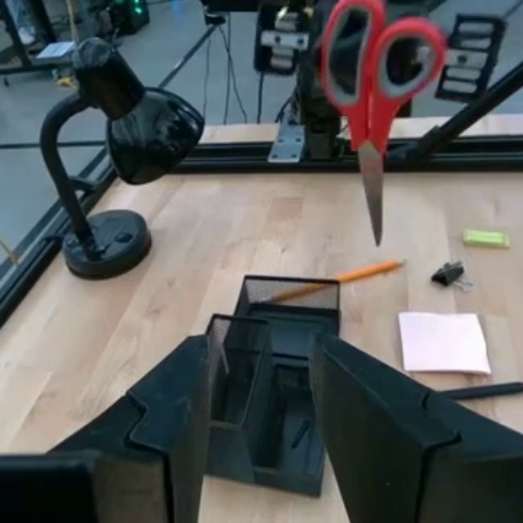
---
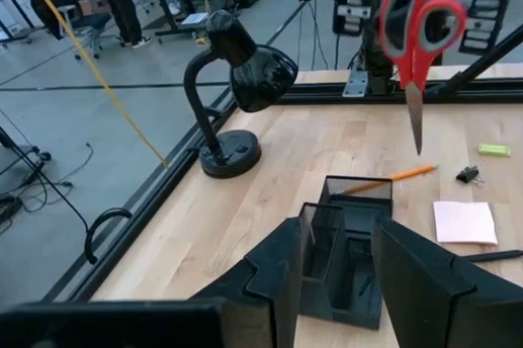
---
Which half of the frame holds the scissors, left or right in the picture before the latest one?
right

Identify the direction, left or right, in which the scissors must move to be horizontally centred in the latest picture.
left

